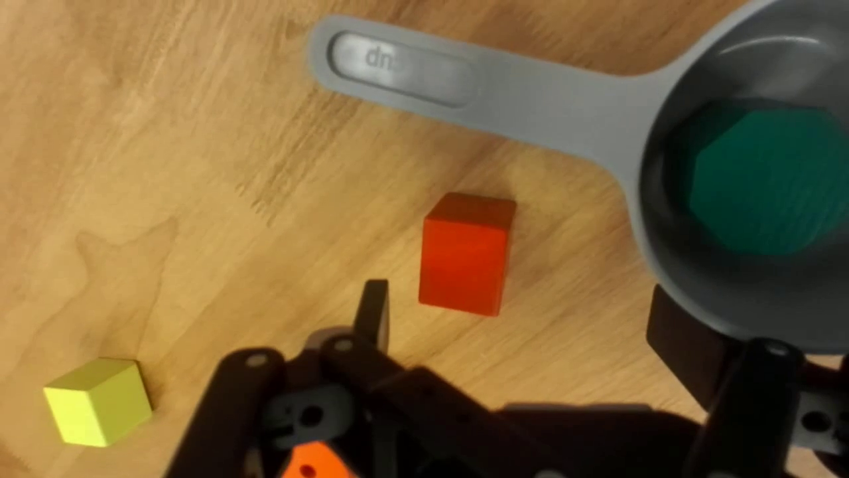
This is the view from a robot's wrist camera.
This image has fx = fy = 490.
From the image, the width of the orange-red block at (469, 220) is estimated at 28 mm.
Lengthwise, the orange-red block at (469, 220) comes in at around 42 mm.
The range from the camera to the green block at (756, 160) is 126 mm.
